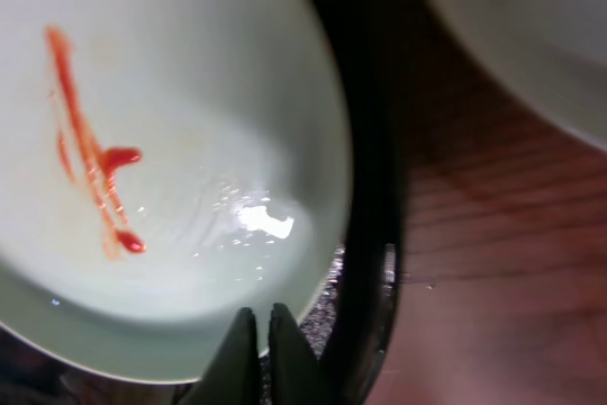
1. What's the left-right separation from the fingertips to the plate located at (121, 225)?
left: 5.3cm
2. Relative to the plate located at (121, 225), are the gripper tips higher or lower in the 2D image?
lower
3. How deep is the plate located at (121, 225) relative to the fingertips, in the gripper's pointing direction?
5.7cm
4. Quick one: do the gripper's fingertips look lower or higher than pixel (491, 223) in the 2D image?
lower
